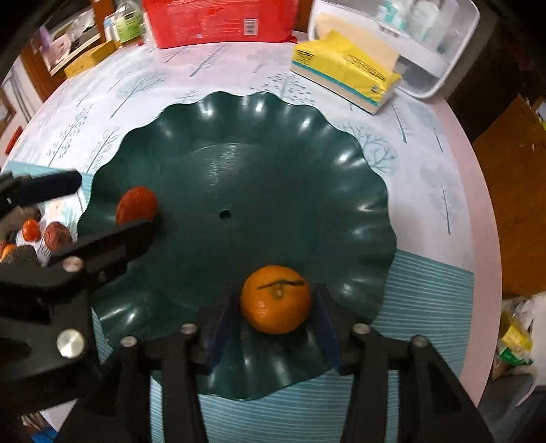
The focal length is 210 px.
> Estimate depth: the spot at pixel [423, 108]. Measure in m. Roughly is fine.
0.25 meters
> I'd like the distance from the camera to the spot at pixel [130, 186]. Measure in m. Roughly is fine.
0.14 meters
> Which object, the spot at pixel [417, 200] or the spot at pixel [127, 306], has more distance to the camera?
The spot at pixel [417, 200]
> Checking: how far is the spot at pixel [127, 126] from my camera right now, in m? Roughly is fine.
0.18 meters
